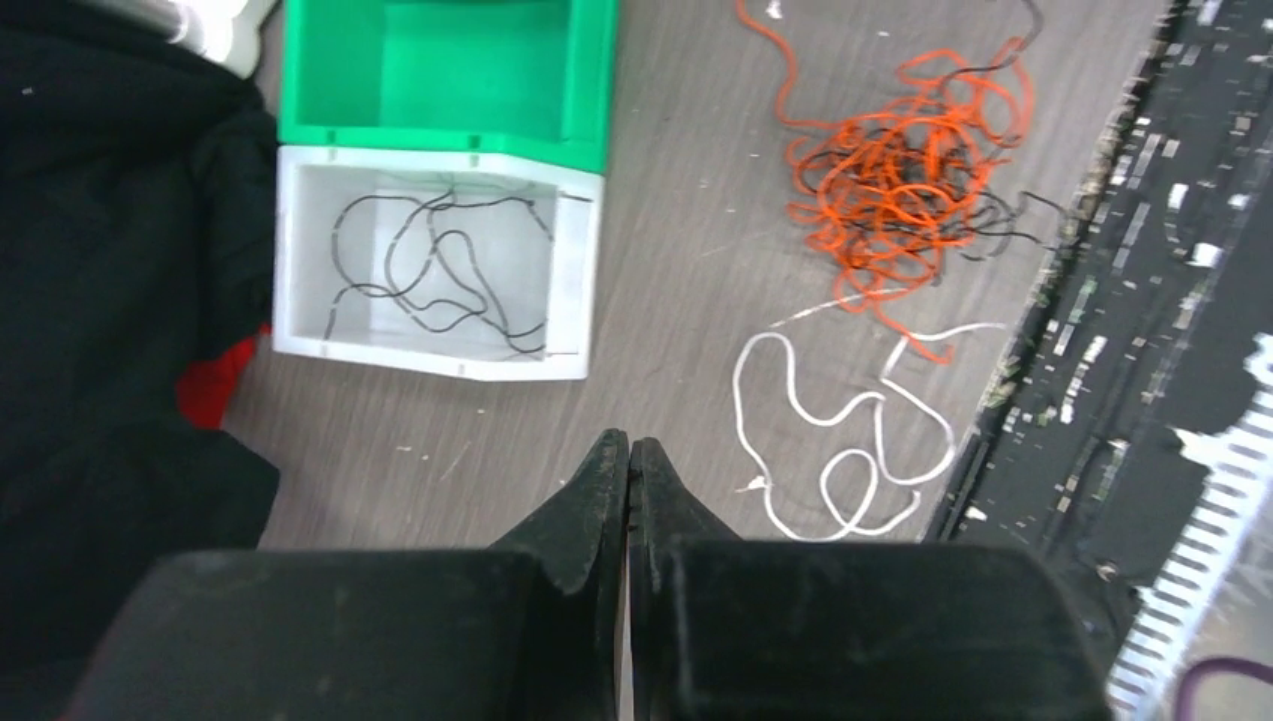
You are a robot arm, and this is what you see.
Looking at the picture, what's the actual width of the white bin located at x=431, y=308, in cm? Just about 11.8 cm.
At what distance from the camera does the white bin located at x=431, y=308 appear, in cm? Estimated at 43.6 cm.
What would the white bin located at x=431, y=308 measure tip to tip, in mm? I'd guess 185 mm.
